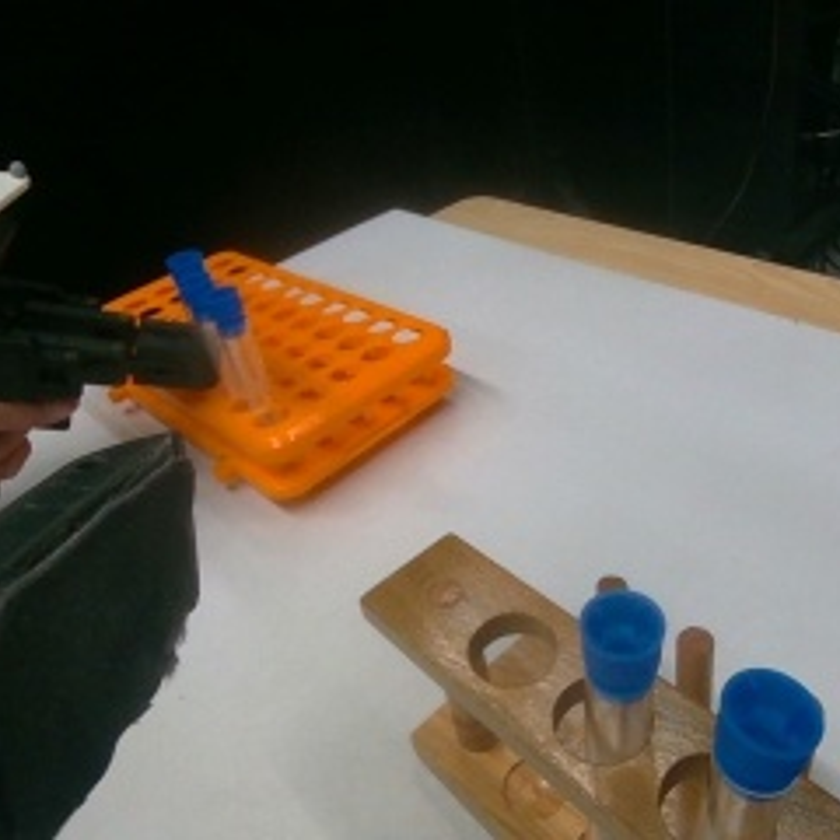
I need to know which is nearer the camera, the wooden tube rack @ (488, 638) or the orange rack @ (358, 376). the wooden tube rack
Which is closer to the camera if you compare the blue cap @ (771, 722) and the blue-capped tube @ (624, 624)? the blue cap
How far is the blue-capped tube @ (624, 624) away from the wooden tube rack @ (488, 638) (millimeters)? 63 mm
